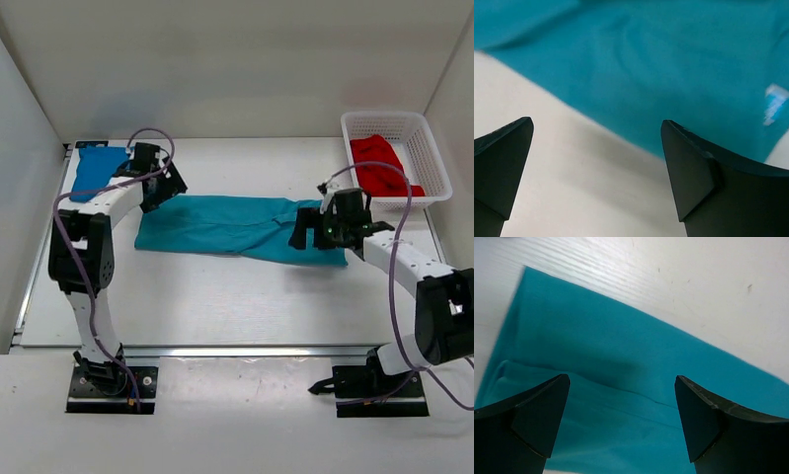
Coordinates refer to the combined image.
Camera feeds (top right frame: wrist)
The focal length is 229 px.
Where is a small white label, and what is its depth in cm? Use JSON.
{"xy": [775, 102], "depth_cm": 17.0}
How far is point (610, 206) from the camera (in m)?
0.235
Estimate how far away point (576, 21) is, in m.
0.216
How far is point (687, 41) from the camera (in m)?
0.184
